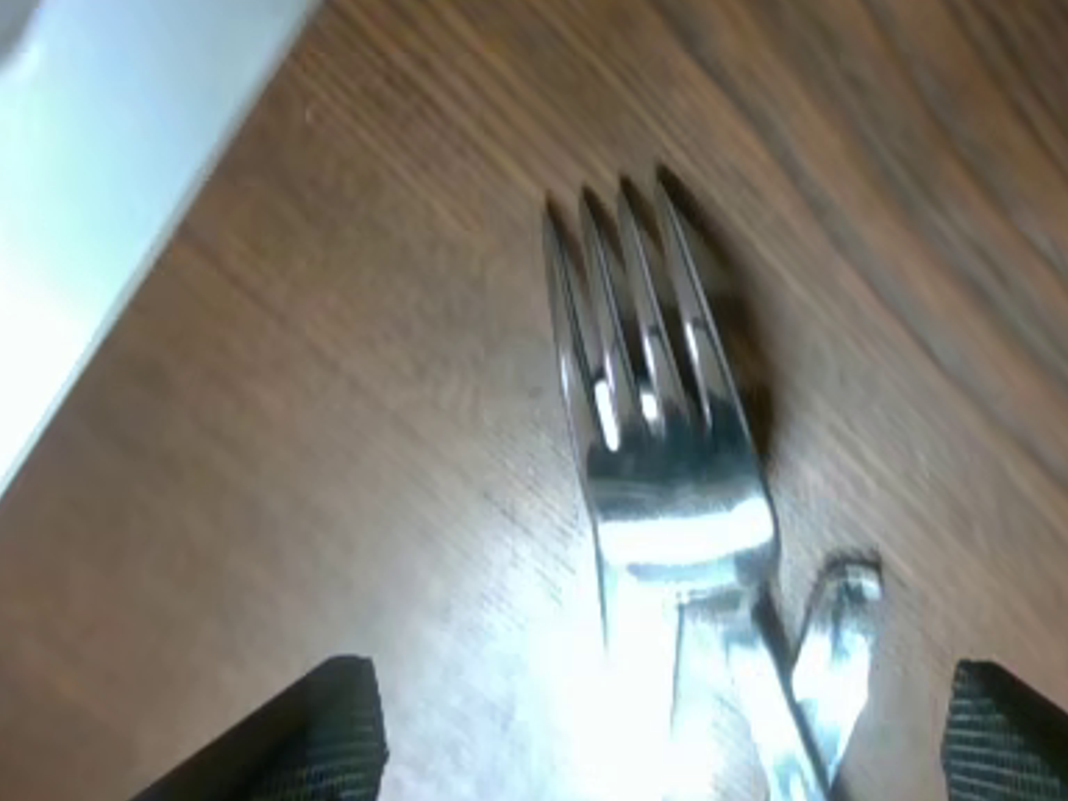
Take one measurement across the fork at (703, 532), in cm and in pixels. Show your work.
Physical size ≈ 2.8 cm
Edge pixels: (600, 556), (771, 517)
Size in the image = √((771 − 600)² + (556 − 517)²) = 175 px
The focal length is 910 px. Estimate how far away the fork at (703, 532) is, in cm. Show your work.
Distance = focal length × physical size ÷ size in the image = 910 × 2.8 ÷ 175 = 14.6 cm
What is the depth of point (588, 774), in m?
0.184
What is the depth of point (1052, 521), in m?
0.147
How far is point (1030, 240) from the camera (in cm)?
12.7
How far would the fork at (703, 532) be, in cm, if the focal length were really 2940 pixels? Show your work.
Distance = focal length × physical size ÷ size in the image = 2940 × 2.8 ÷ 175 = 47.0 cm
